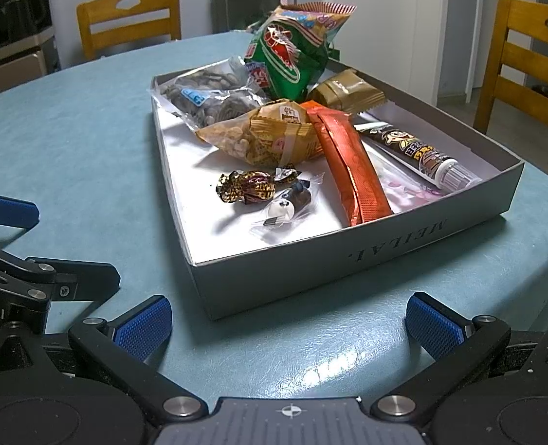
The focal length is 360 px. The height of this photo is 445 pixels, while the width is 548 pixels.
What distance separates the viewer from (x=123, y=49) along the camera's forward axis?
134.0cm

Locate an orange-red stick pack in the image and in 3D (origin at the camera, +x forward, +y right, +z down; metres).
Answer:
(352, 170), at (0.200, 0.044, -0.029)

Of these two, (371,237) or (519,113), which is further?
(519,113)

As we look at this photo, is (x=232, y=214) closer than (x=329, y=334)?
No

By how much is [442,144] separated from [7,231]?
32.5 centimetres

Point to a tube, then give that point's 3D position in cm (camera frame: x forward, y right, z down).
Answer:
(425, 161), at (21.8, 9.7, -3.9)

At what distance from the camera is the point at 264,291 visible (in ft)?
0.512

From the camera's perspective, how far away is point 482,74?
2.464 m

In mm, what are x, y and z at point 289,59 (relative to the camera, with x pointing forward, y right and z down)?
(300, 13, -145)

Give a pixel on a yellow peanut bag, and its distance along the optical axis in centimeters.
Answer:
(264, 136), 22.5 centimeters

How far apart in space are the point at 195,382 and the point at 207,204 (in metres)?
0.118

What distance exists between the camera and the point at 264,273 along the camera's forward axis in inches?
5.81

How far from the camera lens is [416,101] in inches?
9.80

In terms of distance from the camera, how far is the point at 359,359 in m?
0.140

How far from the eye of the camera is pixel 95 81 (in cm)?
51.1

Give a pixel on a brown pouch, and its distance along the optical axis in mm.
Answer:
(347,93), 286 mm

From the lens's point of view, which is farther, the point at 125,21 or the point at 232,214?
the point at 125,21

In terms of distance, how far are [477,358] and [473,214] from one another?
13.7 cm

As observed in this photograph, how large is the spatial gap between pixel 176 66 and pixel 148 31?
950 millimetres

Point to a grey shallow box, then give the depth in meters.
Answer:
(332,268), 0.162 meters

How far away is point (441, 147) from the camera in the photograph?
0.755ft

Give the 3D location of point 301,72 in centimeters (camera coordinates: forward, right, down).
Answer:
(30.8, 2.4, -13.5)
